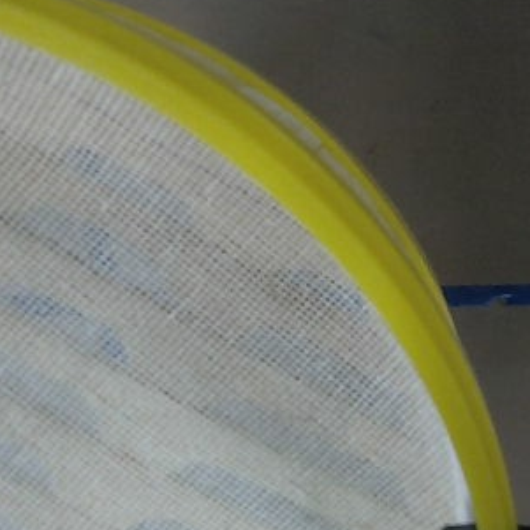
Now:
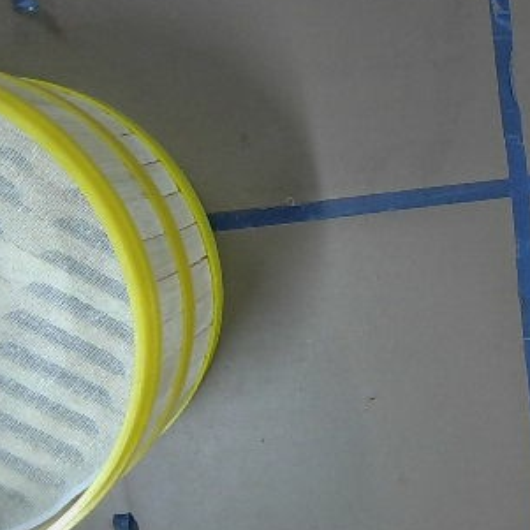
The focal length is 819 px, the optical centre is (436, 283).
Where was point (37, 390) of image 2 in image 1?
out of view
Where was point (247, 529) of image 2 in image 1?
out of view
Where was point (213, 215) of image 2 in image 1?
out of view
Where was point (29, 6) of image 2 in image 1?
out of view
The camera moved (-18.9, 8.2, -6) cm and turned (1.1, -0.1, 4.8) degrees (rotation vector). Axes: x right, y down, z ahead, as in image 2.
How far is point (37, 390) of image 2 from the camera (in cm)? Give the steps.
In image 1: out of view, so can't triangulate
Estimated depth: about 40.3 cm
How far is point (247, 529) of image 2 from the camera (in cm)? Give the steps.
In image 1: out of view, so can't triangulate
Estimated depth: about 47.7 cm
